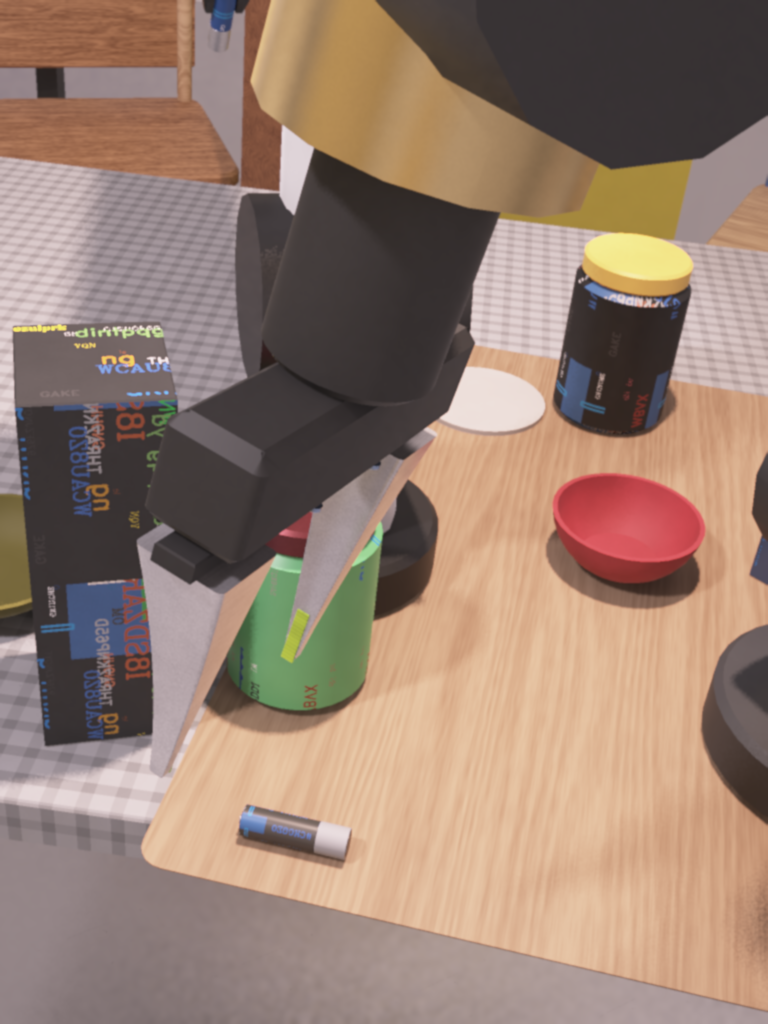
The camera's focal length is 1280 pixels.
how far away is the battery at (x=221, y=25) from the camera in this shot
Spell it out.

One hundred six centimetres

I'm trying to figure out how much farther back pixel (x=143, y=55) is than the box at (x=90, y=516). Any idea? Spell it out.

One hundred eighty-six centimetres

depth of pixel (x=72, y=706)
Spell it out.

Sixty-one centimetres

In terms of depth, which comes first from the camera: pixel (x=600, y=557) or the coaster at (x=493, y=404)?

Pixel (x=600, y=557)

